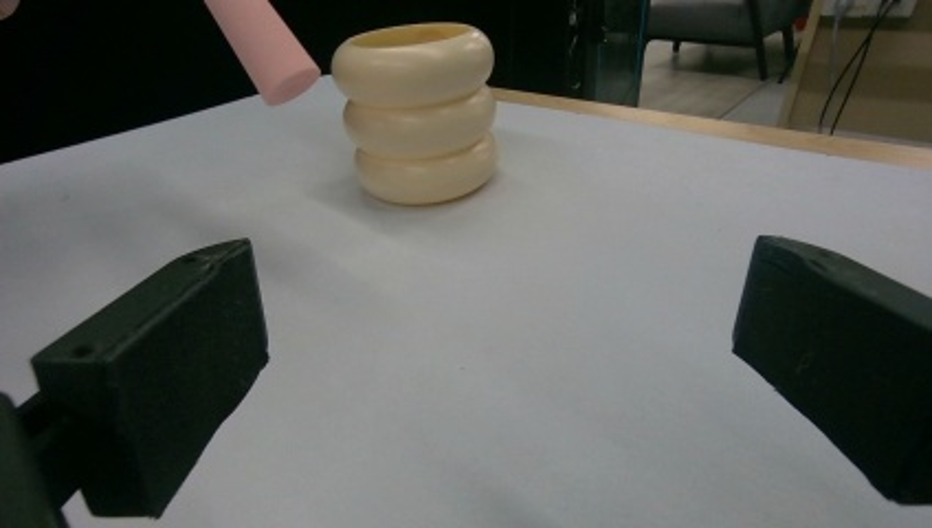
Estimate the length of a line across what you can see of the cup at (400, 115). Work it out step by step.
Physical size ~ 9.7 cm
Edge pixels: (345, 120), (496, 108)
Size in pixels = sqrt((496 - 345)**2 + (120 - 108)**2) = 151 px
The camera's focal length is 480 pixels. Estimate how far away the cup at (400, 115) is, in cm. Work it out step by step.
Distance = focal length * physical size / size in pixels = 480 * 9.7 / 151 = 30.8 cm
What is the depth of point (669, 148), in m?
0.369
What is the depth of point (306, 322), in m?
0.230
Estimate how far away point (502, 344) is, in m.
0.207
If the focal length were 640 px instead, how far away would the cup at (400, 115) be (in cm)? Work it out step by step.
Distance = focal length * physical size / size in pixels = 640 * 9.7 / 151 = 41.1 cm
